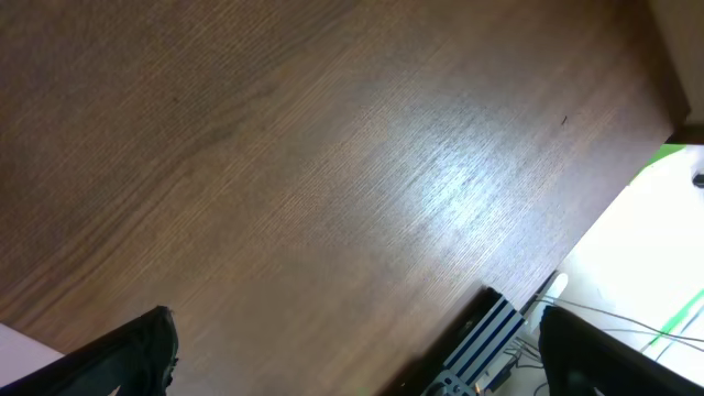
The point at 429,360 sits 16.4 inches from the camera.
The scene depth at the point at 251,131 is 11.9 inches.
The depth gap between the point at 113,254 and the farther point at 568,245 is 6.6 inches.
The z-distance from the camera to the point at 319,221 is 13.3 inches.
